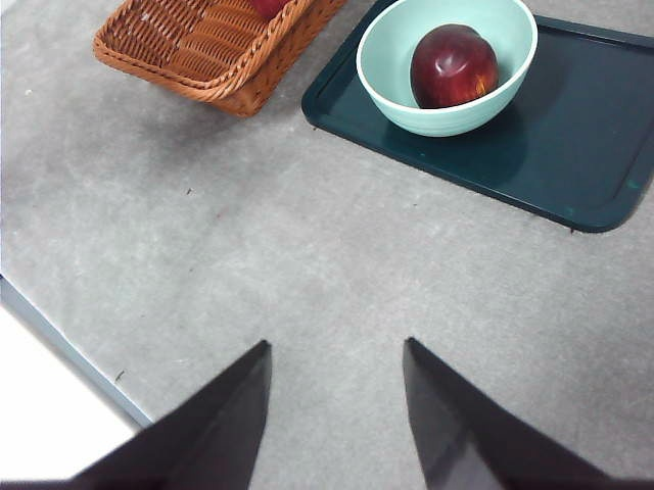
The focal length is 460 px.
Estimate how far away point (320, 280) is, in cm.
33.0
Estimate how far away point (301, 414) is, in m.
0.292
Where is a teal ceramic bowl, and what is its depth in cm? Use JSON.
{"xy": [505, 22], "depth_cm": 32.9}
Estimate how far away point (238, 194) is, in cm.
38.7
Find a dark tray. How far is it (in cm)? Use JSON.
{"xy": [566, 155], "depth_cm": 31.6}
